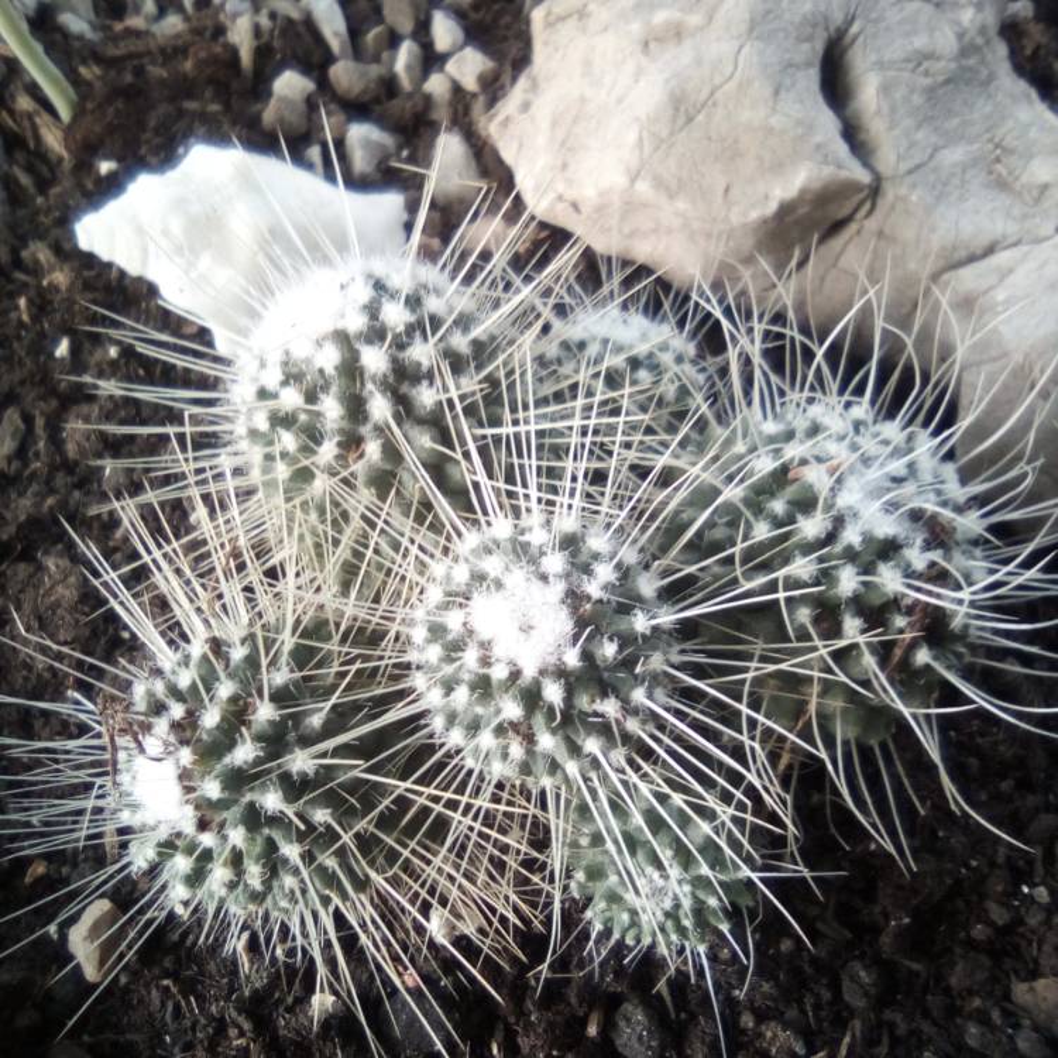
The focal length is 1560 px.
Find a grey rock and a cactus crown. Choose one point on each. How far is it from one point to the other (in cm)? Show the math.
Grey rock: pixel (96, 938), depth ≈ 31.7 cm
Cactus crown: pixel (841, 556), depth ≈ 27.6 cm
Offset across the image ≈ 16.3 cm
Depth offset = 31.7 − 27.6 = 4.1 cm
Straight-line distance = √(offset across the image² + depth offset²) = √(16.3² + 4.1²) = 16.8 cm
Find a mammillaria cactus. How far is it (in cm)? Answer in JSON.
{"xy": [542, 649], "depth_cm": 25.5}
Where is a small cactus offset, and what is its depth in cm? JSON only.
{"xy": [658, 876], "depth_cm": 28.3}
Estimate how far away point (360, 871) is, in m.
0.288
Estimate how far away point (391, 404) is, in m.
0.291
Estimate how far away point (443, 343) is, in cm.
29.8
